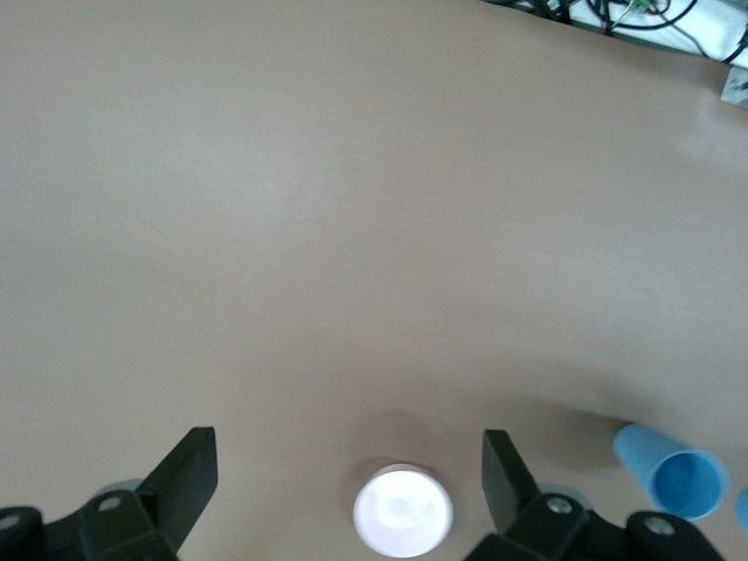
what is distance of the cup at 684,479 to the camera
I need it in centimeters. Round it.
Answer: 52 cm.
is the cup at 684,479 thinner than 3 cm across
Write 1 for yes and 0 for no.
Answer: 0
